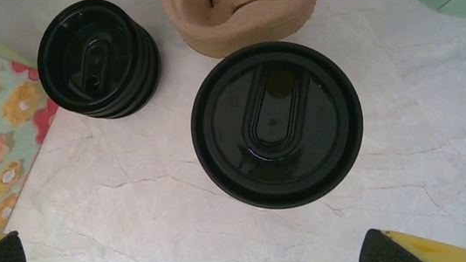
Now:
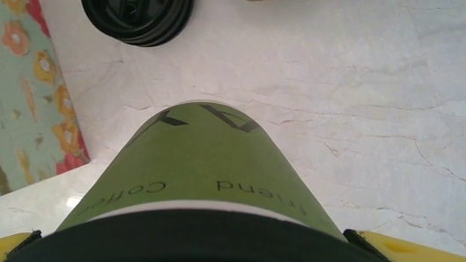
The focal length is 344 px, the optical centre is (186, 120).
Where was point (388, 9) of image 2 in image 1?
[364, 51]
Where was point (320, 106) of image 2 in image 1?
hidden
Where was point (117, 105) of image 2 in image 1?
[90, 185]
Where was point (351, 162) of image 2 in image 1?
[358, 221]
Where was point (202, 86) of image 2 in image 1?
[180, 153]
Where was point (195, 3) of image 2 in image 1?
[162, 68]
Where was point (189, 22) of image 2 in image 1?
[159, 87]
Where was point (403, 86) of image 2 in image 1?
[397, 129]
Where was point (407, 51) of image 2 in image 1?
[393, 92]
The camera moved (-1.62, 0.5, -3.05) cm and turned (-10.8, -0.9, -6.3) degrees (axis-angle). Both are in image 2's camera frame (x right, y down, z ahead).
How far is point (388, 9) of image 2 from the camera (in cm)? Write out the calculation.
In image 1: (364, 51)
Lens distortion: small
Corrected for the turn = (364, 51) rotated by (10.8, 0.9, 6.3) degrees = (391, 1)
Shift in y = 1 − 9 = -8 px, too small to triangulate
Depth ≈ 29.1 cm
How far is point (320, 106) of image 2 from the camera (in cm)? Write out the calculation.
In image 1: hidden, so can't triangulate
Depth ≈ 31.1 cm
